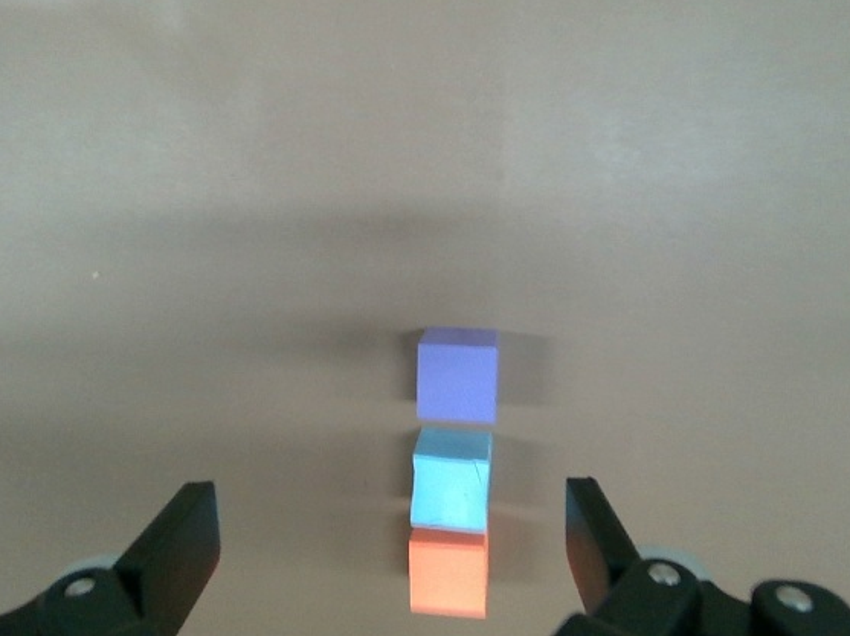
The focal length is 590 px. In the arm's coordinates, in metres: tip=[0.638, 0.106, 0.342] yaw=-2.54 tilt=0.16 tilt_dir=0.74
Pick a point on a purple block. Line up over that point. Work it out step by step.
Purple block: at (455, 356)
Going straight down, the gripper lands at: (478, 289)
Error right in the image ≈ -0.014 m
Error up in the image ≈ -0.043 m
Image right, in the arm's axes = (cos(yaw), sin(yaw)) = (cos(-2.54), sin(-2.54)) = (-0.824, -0.566)
Image up, in the arm's axes = (-sin(yaw), cos(yaw)) = (0.566, -0.824)
Move = error right * image right + error up * image up = -0.014 * (-0.824, -0.566) + (-0.043) * (0.566, -0.824) = (-0.013, 0.043) m
New position = tip + move = (0.638, 0.106) + (-0.013, 0.043) = (0.625, 0.149) m
Length of the move = sqrt((-0.013)^2 + 0.043^2) = 0.045 m
Lined up to begin with (within 0.02 m)? 0.045 >= 0.02, so no
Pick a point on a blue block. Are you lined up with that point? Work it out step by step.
Blue block: at (452, 461)
Going straight down, the gripper lands at: (478, 289)
Error right in the image ≈ -0.016 m
Error up in the image ≈ -0.130 m
Image right, in the arm's axes = (cos(yaw), sin(yaw)) = (cos(-2.54), sin(-2.54)) = (-0.824, -0.566)
Image up, in the arm's axes = (-sin(yaw), cos(yaw)) = (0.566, -0.824)
Move = error right * image right + error up * image up = -0.016 * (-0.824, -0.566) + (-0.130) * (0.566, -0.824) = (-0.060, 0.116) m
New position = tip + move = (0.638, 0.106) + (-0.060, 0.116) = (0.578, 0.222) m
Length of the move = sqrt((-0.060)^2 + 0.116^2) = 0.131 m
Lined up (within 0.02 m)? 0.131 >= 0.02, so no
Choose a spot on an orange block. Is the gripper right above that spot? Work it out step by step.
Orange block: at (449, 562)
Going straight down, the gripper lands at: (478, 289)
Error right in the image ≈ -0.019 m
Error up in the image ≈ -0.217 m
Image right, in the arm's axes = (cos(yaw), sin(yaw)) = (cos(-2.54), sin(-2.54)) = (-0.824, -0.566)
Image up, in the arm's axes = (-sin(yaw), cos(yaw)) = (0.566, -0.824)
Move = error right * image right + error up * image up = -0.019 * (-0.824, -0.566) + (-0.217) * (0.566, -0.824) = (-0.107, 0.190) m
New position = tip + move = (0.638, 0.106) + (-0.107, 0.190) = (0.531, 0.296) m
Length of the move = sqrt((-0.107)^2 + 0.190^2) = 0.218 m
Lined up (within 0.02 m)? 0.218 >= 0.02, so no
